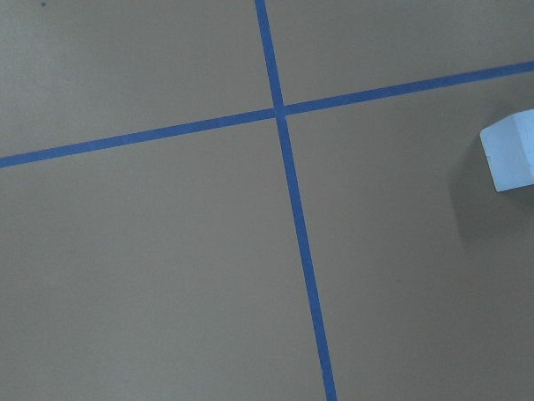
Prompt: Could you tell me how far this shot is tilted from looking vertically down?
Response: approx. 4°

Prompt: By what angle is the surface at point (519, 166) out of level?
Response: approx. 89°

